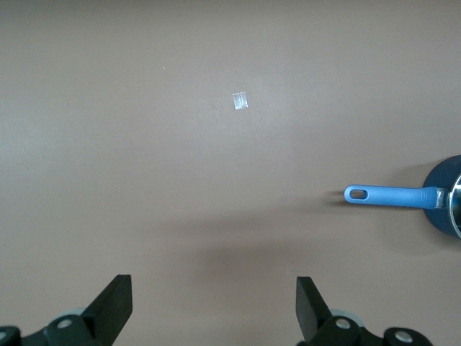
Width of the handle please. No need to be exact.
0.03 m
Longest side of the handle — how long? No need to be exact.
0.16 m
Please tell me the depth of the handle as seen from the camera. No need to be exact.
0.47 m
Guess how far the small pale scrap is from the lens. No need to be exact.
0.53 m
